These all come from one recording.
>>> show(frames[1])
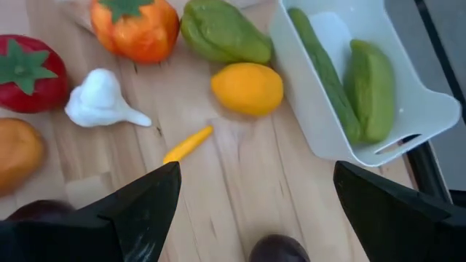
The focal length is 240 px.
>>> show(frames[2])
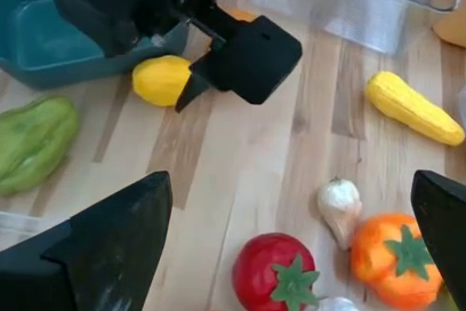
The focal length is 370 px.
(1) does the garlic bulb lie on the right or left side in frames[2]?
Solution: right
